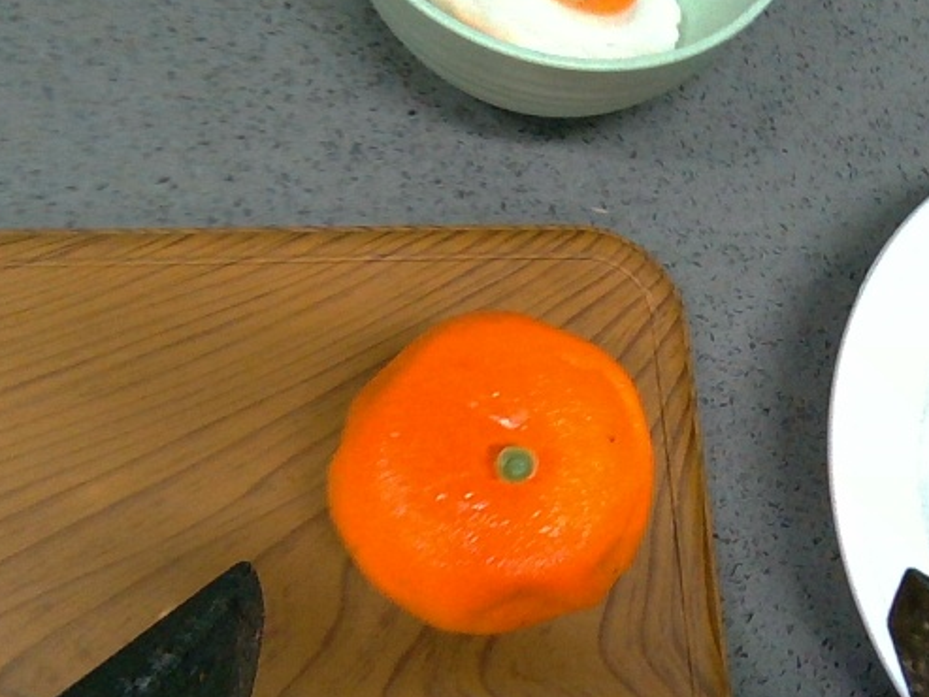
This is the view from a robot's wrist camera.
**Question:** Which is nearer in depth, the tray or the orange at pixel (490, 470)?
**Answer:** the orange

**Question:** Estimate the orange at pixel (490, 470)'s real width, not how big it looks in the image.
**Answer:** 6.9 cm

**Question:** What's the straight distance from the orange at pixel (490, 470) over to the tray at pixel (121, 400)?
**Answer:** 11.2 cm

